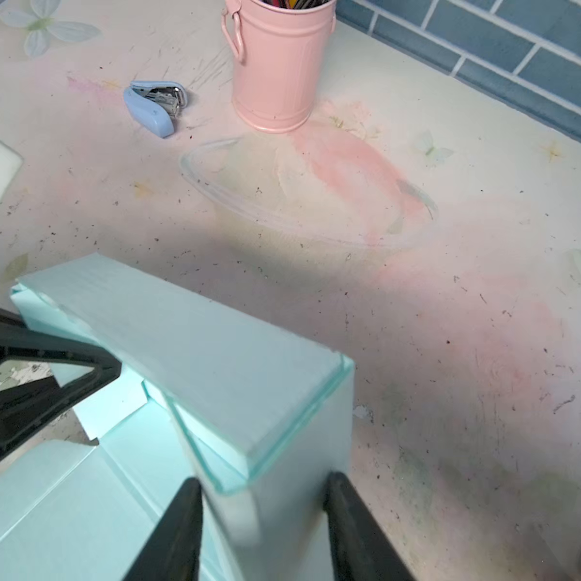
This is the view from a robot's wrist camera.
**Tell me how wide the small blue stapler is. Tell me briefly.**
5.7 centimeters, roughly.

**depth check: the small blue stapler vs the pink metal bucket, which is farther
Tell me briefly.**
I think the small blue stapler.

